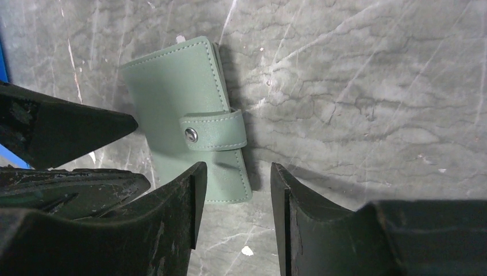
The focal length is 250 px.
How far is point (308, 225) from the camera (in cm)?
5.7
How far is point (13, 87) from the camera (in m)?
0.154
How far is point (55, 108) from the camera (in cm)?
15.8
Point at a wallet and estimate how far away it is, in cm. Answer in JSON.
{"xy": [192, 126], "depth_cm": 15.1}
